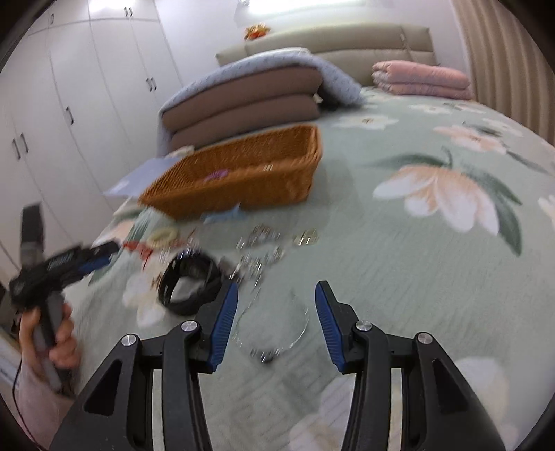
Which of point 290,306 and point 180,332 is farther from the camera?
point 290,306

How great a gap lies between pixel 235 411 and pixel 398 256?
0.184 metres

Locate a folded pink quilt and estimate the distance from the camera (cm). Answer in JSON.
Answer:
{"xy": [420, 80], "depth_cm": 78.5}

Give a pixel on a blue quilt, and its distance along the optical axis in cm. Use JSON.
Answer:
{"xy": [338, 79], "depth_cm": 59.0}

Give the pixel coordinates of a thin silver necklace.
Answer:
(278,333)

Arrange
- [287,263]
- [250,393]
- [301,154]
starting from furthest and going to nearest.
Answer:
[301,154] > [287,263] > [250,393]

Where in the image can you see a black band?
[189,281]

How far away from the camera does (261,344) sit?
14.5 centimetres

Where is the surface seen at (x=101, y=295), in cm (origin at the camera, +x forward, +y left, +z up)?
(24.0, 27.6, -10.1)

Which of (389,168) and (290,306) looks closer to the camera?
(290,306)

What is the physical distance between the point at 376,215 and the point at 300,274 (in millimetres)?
107

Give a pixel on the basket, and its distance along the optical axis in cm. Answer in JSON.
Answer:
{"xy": [243, 177], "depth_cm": 22.7}

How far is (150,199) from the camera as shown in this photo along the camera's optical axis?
0.888ft

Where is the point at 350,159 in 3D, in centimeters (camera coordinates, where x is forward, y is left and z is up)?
(33.6, -12.7, 12.3)

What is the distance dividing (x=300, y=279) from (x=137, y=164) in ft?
5.122

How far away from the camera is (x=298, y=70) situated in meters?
0.575

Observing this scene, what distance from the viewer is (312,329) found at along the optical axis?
0.144 metres

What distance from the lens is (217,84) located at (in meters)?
0.620

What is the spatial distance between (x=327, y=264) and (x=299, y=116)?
628 millimetres

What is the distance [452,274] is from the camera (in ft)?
0.440

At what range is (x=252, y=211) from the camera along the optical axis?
0.287m

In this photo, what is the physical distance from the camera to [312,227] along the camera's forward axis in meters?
0.231
